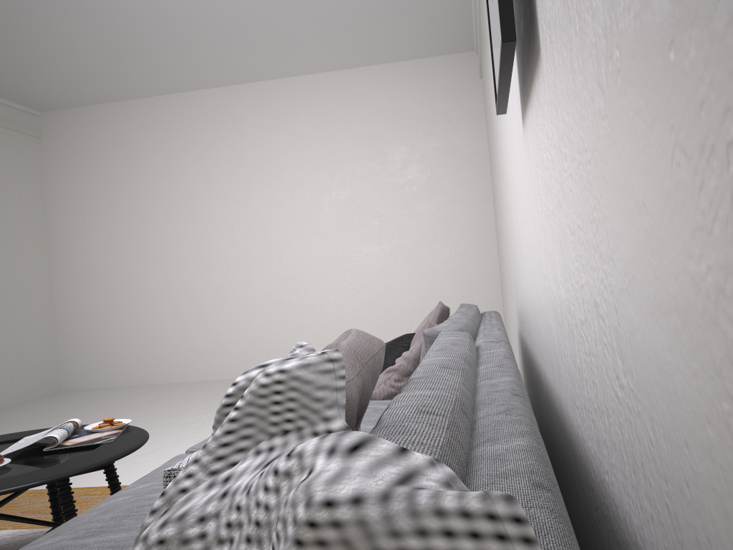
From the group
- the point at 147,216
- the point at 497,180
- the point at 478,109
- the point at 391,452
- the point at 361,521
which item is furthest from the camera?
the point at 147,216

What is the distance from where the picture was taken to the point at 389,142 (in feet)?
22.0

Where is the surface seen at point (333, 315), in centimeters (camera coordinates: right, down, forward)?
(-63, 43, 682)

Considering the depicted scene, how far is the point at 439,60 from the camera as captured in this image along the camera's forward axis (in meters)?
6.63

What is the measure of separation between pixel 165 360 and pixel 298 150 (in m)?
2.77

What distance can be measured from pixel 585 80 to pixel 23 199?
24.8 ft

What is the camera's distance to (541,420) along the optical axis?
2.11 meters

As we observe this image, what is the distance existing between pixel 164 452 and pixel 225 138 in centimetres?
407

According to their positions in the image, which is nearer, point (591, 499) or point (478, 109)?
point (591, 499)

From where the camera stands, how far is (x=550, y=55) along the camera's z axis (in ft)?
3.47

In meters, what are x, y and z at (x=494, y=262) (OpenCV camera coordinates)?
(1.07, -0.14, 6.56)

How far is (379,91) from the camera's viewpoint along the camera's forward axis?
6.73 meters

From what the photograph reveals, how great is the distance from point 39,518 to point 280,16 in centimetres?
416

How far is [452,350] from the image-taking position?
56.1 inches

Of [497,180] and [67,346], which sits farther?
[67,346]

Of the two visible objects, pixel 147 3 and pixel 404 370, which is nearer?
pixel 404 370

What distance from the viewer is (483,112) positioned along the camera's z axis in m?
6.57

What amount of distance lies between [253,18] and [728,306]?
557 centimetres

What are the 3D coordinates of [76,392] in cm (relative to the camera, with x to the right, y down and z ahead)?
(-347, 129, 699)

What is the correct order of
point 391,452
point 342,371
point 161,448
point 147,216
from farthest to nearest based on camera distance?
point 147,216 > point 161,448 > point 342,371 > point 391,452

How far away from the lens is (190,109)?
277 inches

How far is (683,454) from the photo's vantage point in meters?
0.49

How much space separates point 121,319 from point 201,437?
353cm
